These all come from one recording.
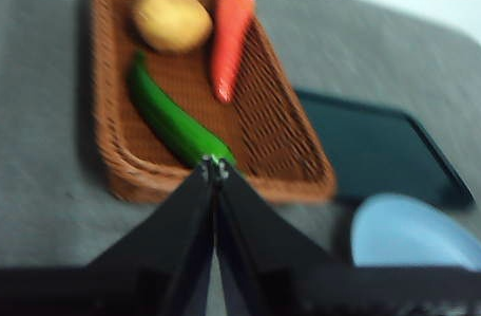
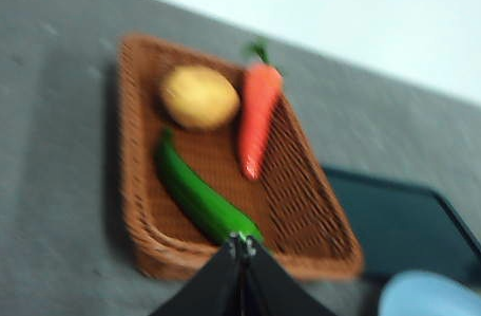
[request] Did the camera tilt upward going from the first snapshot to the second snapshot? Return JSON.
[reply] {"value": "yes"}
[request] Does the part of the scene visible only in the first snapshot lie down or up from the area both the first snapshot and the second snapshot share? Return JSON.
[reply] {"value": "down"}
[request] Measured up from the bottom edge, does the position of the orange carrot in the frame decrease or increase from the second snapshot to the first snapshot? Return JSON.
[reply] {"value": "increase"}
